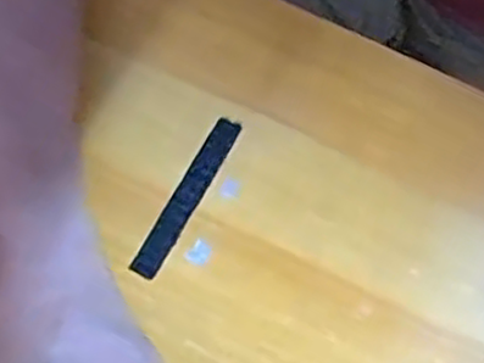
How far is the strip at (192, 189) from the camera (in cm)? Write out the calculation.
Endpoints: (232, 120), (139, 276)
Physical span ~ 7.3 cm
Span in the image = sqrt((232 - 139)**2 + (276 - 120)**2) = 182 px
Focal length ~ 840 px
Distance from the camera = focal length * physical span / span in the image = 840 * 7.3 / 182 = 33.7 cm
